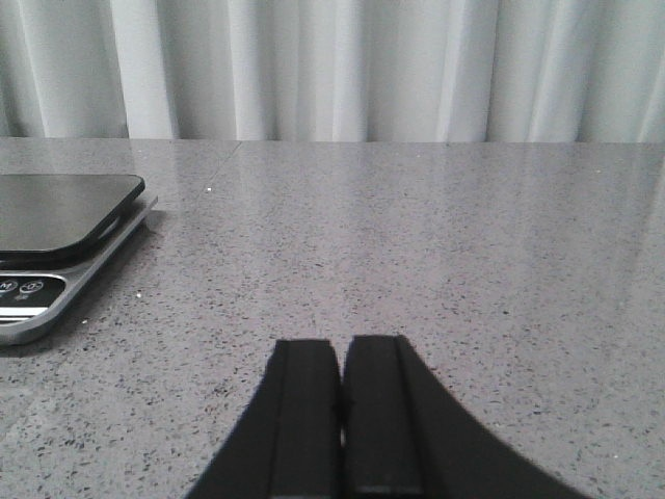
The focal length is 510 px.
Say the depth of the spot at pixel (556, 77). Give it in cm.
approximately 66.3 cm
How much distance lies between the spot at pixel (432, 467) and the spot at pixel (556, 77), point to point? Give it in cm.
approximately 69.8 cm
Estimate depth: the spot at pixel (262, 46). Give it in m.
approximately 0.663 m
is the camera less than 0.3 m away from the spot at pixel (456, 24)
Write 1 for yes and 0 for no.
0
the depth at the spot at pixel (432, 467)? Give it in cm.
approximately 6.7 cm
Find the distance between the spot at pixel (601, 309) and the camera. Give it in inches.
approximately 12.4 in
